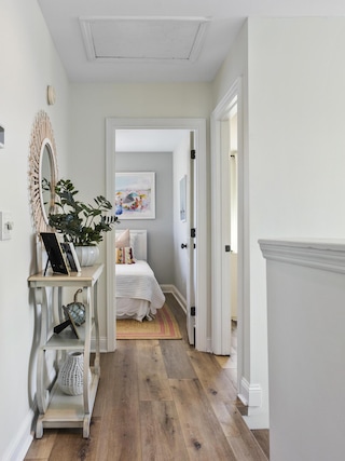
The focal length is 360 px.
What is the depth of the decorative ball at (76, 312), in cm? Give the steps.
Endpoints: (76, 301), (76, 326)
Actual size: about 15.3 cm
Apparent size = 326 - 301 = 25 px
Depth = focal length * actual size / apparent size = 360 * 15.3 / 25 = 220.3 cm
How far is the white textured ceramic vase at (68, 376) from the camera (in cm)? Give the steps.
Endpoints: (72, 352), (70, 396)
Actual size: about 26.8 cm
Apparent size = sqrt((72 - 70)^2 + (396 - 352)^2) = 44 px
Depth = focal length * actual size / apparent size = 360 * 26.8 / 44 = 219.3 cm
